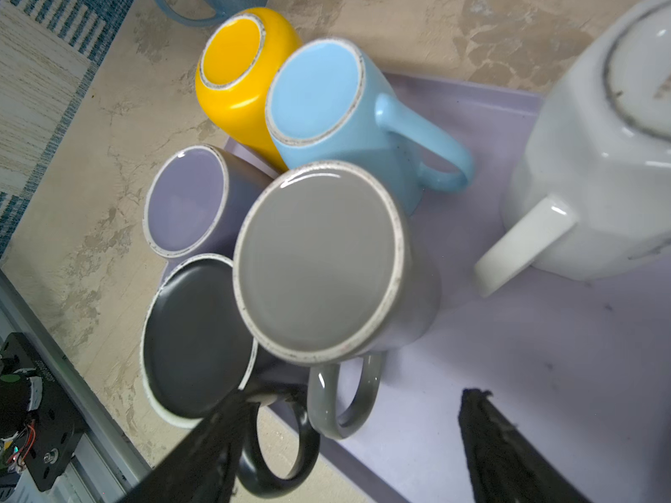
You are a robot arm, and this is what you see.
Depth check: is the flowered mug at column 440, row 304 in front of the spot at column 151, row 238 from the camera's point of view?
Not found.
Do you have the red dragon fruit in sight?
Nope.
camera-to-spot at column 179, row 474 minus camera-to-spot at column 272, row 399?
-10.0 centimetres.
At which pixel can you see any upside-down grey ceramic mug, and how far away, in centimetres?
column 316, row 261, 11.3 centimetres
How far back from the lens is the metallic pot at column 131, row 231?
Can't see any metallic pot.
